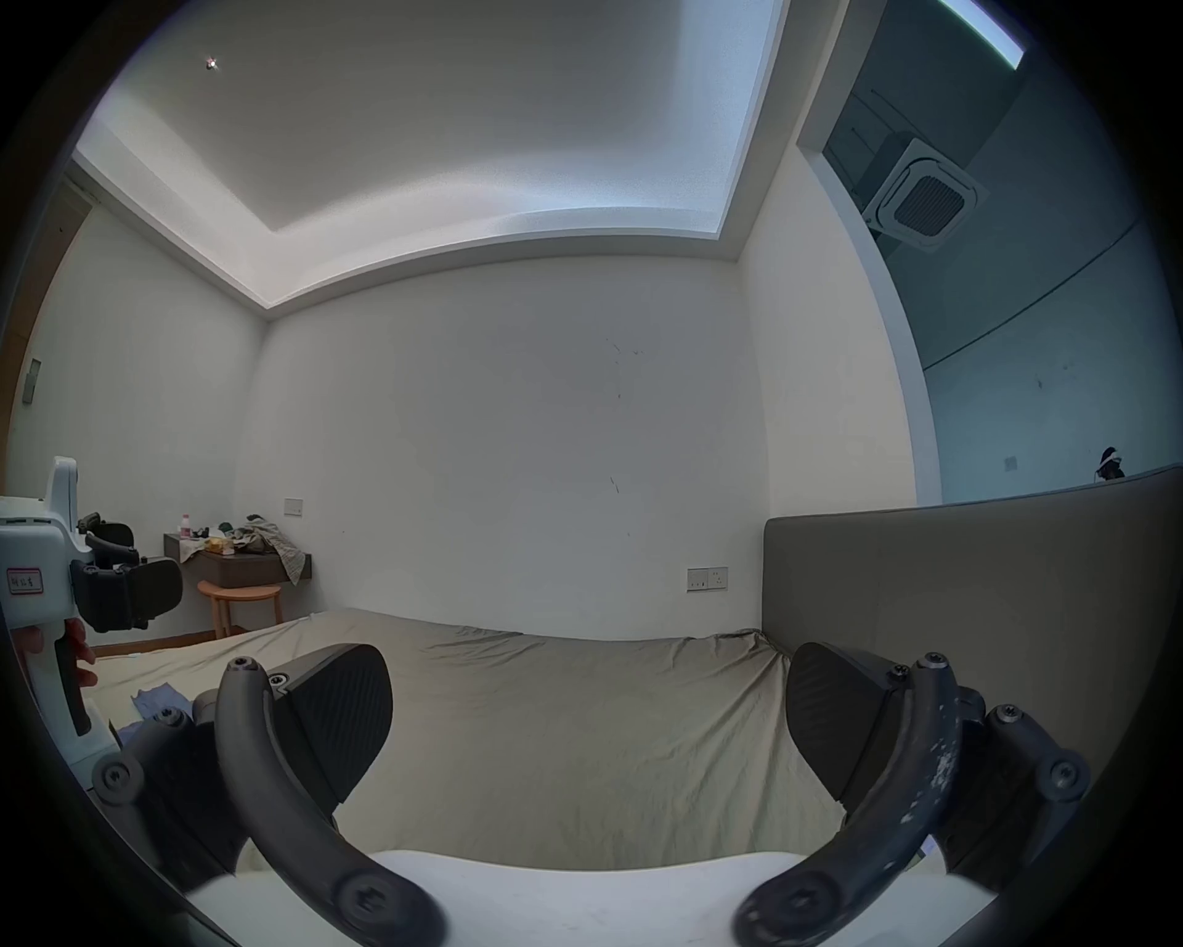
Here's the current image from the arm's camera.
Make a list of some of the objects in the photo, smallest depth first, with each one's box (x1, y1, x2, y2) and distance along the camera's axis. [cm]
white wall socket: [707, 567, 728, 589]; 137.6 cm
white wall socket: [686, 568, 709, 591]; 138.1 cm

